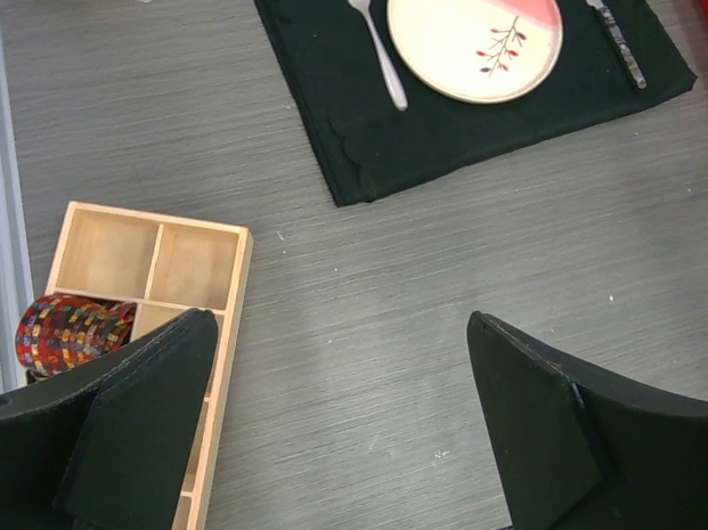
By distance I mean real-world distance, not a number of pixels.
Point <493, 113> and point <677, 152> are 240 mm apart.
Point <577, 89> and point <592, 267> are 211 mm apart.
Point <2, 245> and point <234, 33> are 326 mm apart.
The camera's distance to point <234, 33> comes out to 500 mm.
